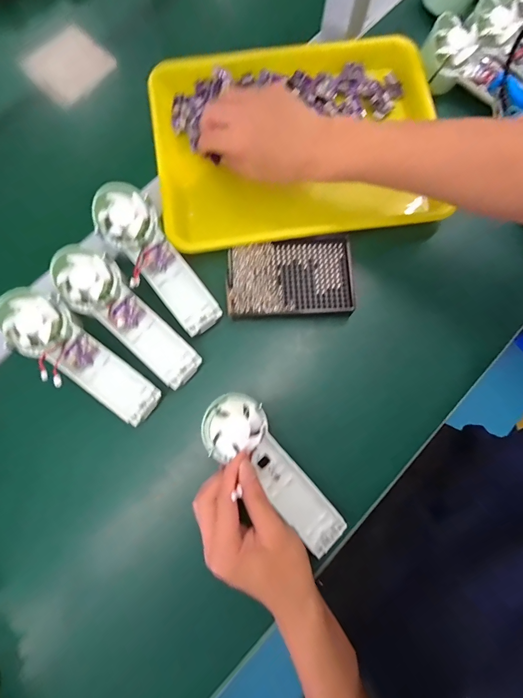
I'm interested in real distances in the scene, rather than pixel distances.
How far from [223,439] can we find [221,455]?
0.016 m

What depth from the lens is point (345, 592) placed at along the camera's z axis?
37.5 centimetres

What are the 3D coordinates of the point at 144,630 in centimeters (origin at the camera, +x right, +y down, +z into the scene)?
(-15.7, 37.8, 46.3)

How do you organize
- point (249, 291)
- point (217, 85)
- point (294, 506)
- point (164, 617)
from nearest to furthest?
point (294, 506) < point (249, 291) < point (217, 85) < point (164, 617)

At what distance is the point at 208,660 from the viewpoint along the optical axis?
0.487m

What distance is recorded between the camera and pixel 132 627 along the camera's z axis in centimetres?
45.6

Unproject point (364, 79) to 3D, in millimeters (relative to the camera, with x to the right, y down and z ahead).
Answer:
(129, -337, 430)

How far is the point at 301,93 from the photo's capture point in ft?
1.373

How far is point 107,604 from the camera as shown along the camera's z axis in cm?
44.8

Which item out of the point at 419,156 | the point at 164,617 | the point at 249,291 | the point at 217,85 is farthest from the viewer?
the point at 164,617

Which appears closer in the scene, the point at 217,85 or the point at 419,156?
the point at 419,156

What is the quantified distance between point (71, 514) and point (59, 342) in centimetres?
25.9

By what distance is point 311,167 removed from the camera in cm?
33.9

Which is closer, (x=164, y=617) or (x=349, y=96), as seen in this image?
(x=349, y=96)

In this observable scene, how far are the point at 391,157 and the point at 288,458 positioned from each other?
0.978 feet

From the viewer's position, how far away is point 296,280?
0.387 metres

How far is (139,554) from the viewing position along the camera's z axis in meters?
0.508

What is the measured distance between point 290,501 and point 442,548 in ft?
0.565

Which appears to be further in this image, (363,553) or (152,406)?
(363,553)

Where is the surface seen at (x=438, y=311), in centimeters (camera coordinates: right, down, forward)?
(22.1, -4.7, 42.8)

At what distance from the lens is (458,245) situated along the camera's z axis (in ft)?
1.329

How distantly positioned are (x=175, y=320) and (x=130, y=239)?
10.3cm

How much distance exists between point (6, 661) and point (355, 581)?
360 millimetres
